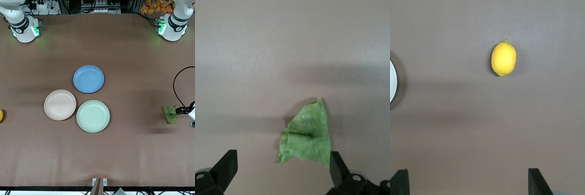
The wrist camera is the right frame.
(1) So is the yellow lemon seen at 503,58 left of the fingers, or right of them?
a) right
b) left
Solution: a
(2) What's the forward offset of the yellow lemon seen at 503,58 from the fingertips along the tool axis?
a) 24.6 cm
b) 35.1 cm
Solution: b
